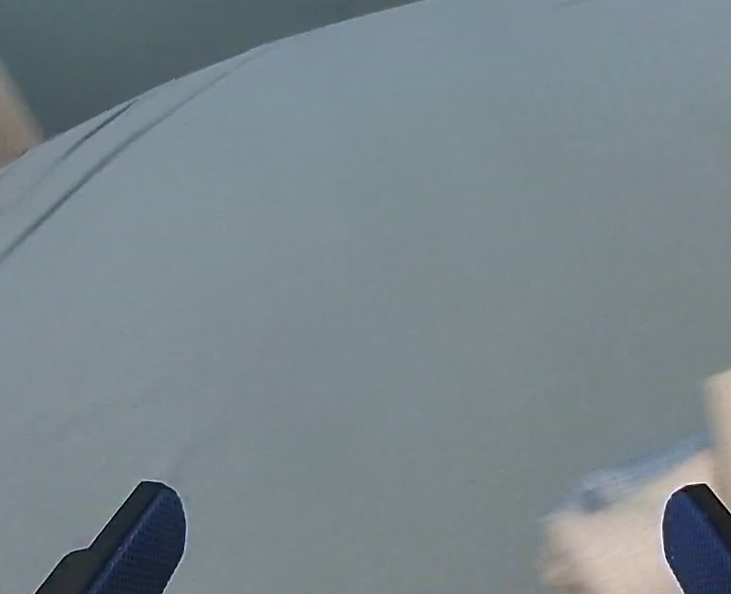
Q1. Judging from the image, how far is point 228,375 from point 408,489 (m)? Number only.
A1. 0.146

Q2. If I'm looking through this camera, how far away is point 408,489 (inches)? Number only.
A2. 11.0

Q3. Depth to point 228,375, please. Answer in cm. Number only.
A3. 36.3

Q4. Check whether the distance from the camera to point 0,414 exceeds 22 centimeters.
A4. yes

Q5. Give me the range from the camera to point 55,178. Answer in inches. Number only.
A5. 24.9

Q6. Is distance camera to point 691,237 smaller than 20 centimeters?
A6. no

